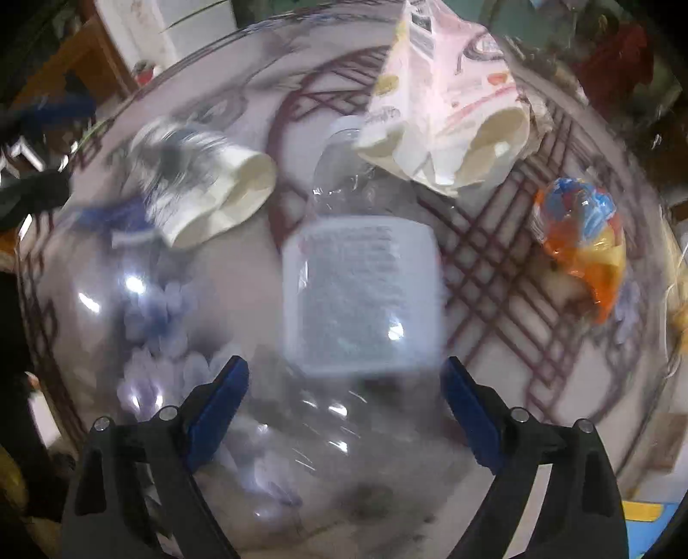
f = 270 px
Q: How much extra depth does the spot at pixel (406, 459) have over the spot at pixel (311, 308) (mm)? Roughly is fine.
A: 36 mm
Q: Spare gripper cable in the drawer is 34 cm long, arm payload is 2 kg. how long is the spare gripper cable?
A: 34 cm
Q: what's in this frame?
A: A gripper is over a patterned table with a clear bottle, a crumpled cup, a pinkish-white carton and an orange and blue wrapper on it.
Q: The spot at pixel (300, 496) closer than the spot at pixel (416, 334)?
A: no
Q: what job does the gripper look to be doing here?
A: Probably picking up litter
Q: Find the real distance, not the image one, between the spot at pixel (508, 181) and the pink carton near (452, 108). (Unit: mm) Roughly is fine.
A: 106 mm
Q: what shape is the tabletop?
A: Round
